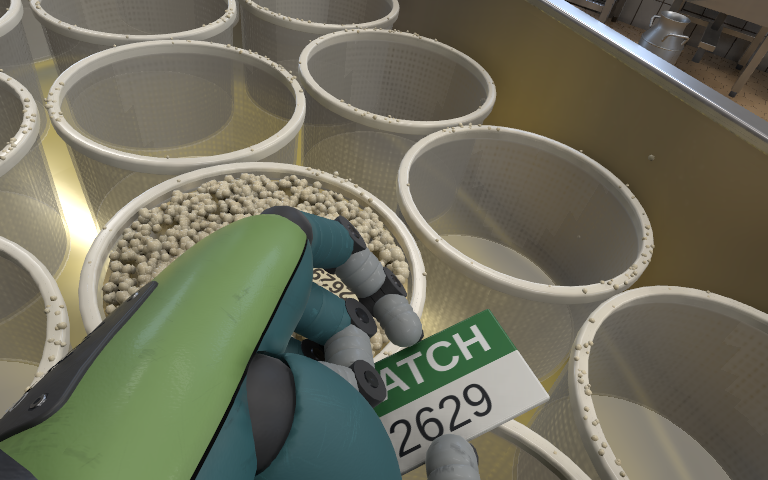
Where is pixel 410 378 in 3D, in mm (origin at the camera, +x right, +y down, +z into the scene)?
(9, 49, 184)

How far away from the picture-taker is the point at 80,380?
0.08m

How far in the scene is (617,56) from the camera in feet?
1.61

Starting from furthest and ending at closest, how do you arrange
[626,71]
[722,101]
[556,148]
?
[556,148], [626,71], [722,101]

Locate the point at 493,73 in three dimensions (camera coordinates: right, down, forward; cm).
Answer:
(13.6, -20.7, 64.8)

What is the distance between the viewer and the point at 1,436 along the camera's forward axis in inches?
3.08

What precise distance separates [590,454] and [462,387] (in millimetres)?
167

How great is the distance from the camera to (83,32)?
54.3 cm

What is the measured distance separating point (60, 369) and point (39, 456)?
0.02 metres

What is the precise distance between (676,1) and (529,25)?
2.62 m

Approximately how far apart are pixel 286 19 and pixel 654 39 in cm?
242.9

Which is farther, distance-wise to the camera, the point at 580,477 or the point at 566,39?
the point at 566,39

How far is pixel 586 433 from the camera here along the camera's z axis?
0.30m

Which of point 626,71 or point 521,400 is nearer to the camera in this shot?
point 521,400

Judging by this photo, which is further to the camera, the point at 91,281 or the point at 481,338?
the point at 91,281

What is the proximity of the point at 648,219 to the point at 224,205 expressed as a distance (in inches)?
14.11

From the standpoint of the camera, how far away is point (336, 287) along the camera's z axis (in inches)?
13.63

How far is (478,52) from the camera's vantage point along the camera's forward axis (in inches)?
26.13

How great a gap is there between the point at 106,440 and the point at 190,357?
0.058 ft

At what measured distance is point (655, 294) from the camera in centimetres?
39.2

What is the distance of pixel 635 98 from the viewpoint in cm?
48.6

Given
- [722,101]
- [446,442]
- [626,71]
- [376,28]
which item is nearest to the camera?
[446,442]

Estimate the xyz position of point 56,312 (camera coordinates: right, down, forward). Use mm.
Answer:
(-189, 42, 300)
